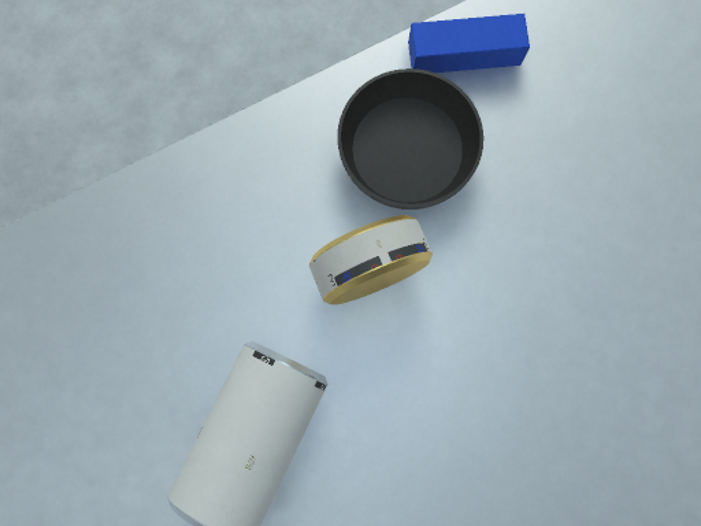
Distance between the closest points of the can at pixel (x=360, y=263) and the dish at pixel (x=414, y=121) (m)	0.011
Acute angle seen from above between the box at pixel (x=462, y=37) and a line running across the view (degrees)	5
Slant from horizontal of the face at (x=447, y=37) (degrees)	0
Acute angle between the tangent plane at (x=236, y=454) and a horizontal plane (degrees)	0
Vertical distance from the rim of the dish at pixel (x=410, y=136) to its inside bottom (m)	0.027
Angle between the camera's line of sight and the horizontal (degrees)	79
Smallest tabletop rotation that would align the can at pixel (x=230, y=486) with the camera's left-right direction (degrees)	64
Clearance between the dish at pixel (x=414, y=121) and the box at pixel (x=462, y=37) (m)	0.012
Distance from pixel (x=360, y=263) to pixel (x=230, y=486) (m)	0.167
